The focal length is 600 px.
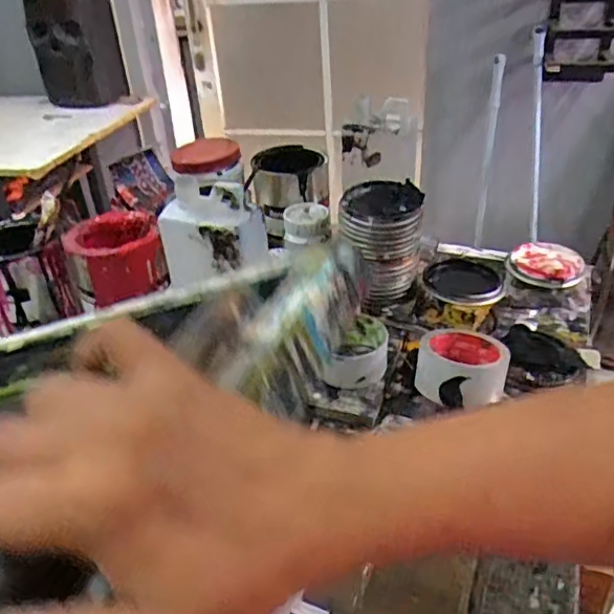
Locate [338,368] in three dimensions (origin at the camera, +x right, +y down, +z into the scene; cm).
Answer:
(3.5, 6.7, 64.9)

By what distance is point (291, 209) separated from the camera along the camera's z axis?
81.3 cm

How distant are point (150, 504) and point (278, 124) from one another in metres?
2.30

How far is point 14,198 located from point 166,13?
2.705 feet

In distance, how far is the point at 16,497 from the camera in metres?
0.19

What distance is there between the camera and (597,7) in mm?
1469

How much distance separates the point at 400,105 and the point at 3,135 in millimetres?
1521

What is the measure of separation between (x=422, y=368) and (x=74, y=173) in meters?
1.63

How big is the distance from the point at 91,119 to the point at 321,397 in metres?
1.56

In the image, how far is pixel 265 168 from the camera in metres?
0.83

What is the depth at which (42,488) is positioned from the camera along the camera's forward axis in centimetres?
19.0

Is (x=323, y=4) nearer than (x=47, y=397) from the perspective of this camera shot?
No

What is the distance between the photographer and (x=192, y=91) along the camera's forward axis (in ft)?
7.31

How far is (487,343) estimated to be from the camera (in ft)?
2.14

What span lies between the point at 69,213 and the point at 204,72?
2.357 ft

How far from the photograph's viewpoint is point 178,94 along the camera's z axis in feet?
7.23

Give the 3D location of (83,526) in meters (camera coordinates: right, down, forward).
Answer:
(-0.070, 0.069, 0.187)

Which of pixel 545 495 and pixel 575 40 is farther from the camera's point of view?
pixel 575 40

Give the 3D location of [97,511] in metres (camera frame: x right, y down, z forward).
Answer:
(-0.066, 0.065, 0.188)

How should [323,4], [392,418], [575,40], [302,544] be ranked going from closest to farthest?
[302,544], [392,418], [575,40], [323,4]

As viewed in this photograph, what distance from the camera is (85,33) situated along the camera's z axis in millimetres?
1871

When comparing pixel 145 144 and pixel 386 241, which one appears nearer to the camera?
pixel 386 241

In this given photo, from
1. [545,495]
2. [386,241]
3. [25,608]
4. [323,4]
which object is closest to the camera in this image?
[25,608]
